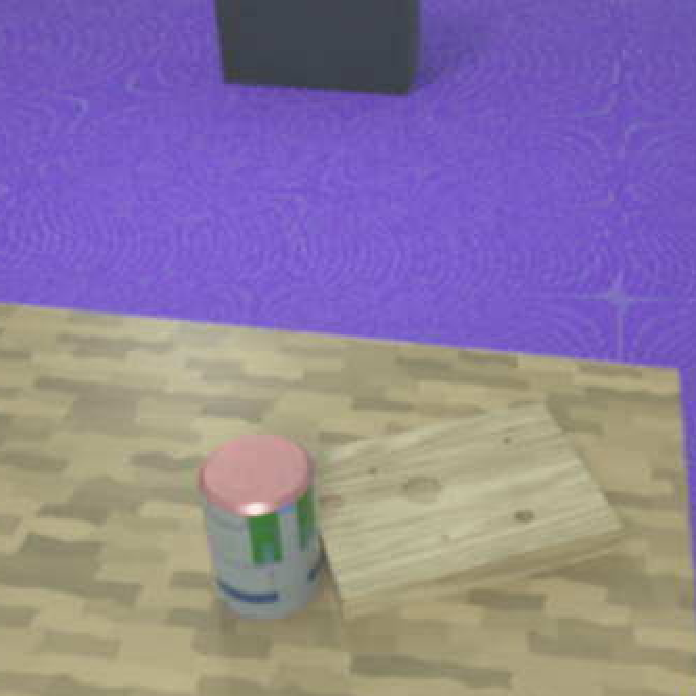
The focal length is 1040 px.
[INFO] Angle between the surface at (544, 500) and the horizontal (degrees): 0°
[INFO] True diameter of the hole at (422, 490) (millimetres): 29 mm
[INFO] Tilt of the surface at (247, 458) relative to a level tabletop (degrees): 0°
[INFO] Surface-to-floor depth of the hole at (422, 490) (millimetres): 6 mm
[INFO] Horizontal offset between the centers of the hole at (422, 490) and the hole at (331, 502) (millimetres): 68 mm
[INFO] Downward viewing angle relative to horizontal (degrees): 37°
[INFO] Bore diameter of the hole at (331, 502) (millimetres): 17 mm
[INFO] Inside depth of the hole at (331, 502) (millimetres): 5 mm
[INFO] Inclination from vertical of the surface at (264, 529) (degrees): 0°
